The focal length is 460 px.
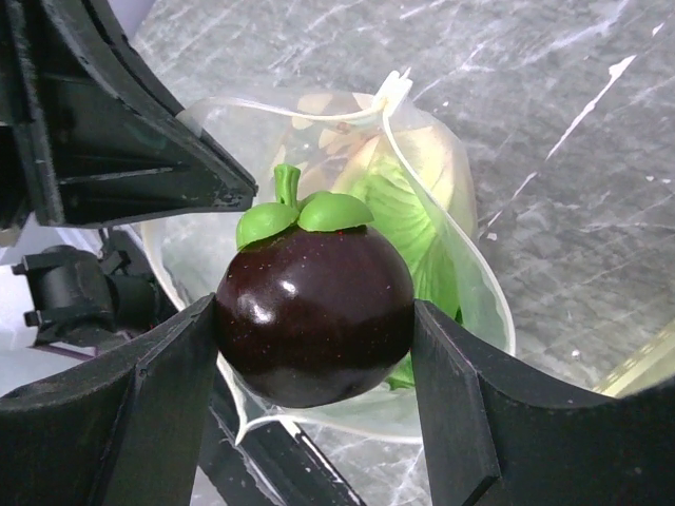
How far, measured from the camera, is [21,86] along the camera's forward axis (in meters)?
0.142

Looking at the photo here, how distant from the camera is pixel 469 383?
8.4 cm

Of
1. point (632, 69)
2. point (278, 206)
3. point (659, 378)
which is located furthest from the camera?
point (632, 69)

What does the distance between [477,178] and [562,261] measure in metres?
0.098

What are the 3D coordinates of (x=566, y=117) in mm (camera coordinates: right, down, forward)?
(188, -111, 372)

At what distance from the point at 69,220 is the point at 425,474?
1.143 feet

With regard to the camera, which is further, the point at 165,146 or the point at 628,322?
the point at 628,322

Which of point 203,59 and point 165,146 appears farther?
point 203,59

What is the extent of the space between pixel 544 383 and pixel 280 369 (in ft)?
0.225

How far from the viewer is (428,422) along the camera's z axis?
0.120 m

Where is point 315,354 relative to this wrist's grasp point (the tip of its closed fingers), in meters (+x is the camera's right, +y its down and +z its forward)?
(0.000, 0.009, -0.028)

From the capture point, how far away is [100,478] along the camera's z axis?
0.071 metres

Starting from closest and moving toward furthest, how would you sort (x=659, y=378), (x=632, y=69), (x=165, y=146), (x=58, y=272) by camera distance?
(x=165, y=146), (x=659, y=378), (x=632, y=69), (x=58, y=272)

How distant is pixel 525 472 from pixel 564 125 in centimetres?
37.5

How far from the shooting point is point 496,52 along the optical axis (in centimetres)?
40.0

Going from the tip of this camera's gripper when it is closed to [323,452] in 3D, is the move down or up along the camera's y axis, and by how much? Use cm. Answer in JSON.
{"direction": "down", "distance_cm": 17.2}

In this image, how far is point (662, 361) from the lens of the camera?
0.331 m

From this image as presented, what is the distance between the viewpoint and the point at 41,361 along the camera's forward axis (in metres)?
0.608

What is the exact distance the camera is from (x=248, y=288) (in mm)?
125

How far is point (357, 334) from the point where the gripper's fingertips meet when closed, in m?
0.030

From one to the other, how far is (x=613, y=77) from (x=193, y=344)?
15.36 inches

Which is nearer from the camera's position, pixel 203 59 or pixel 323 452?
pixel 323 452

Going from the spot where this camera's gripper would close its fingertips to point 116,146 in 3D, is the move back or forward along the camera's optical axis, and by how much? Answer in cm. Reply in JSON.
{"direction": "forward", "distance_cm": 2.8}

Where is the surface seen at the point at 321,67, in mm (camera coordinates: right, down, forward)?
(-17, -191, 471)

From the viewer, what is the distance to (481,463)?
0.077 metres

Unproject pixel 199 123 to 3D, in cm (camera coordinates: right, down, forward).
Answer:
(-5.8, -5.4, 19.2)

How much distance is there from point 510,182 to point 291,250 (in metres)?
0.310
